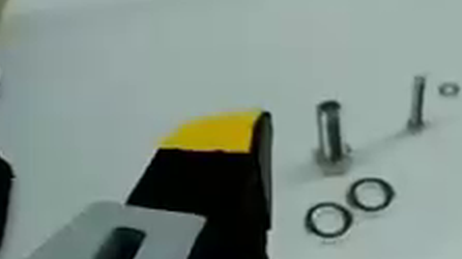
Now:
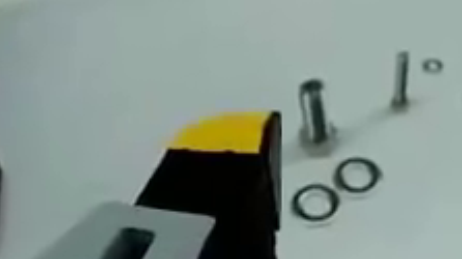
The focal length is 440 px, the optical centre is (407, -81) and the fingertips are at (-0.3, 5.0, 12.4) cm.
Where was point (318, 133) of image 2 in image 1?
[333, 152]
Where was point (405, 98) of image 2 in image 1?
[420, 120]
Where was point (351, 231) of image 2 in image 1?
[363, 248]
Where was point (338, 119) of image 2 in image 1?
[354, 139]
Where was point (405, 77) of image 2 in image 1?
[421, 100]
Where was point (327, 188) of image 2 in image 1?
[340, 206]
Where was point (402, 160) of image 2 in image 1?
[417, 181]
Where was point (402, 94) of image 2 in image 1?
[418, 116]
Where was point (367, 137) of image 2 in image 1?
[382, 158]
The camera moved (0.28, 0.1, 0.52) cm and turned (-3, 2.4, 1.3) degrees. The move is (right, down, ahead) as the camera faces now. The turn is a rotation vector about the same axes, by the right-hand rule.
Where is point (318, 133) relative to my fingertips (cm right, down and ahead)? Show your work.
In image 1: (333, 152)
Lens distortion: too large to triangulate
Depth: about 31.1 cm
Right of the camera: about -7.1 cm
Down from the camera: about 16.8 cm
Offset = (right, down, depth) - fingertips = (-7.1, 16.8, 31.1) - (-0.3, 5.0, 12.4) = (-6.8, 11.8, 18.7) cm
If I closed now, would that point be between the fingertips? no
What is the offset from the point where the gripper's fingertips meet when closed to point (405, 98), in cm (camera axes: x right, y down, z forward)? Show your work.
In image 1: (420, 120)
Lens distortion: too large to triangulate
Depth: about 36.2 cm
Right of the camera: about -0.2 cm
Down from the camera: about 15.6 cm
Offset = (right, down, depth) - fingertips = (-0.2, 15.6, 36.2) - (-0.3, 5.0, 12.4) = (0.1, 10.6, 23.8) cm
If I closed now, would that point be between the fingertips? no
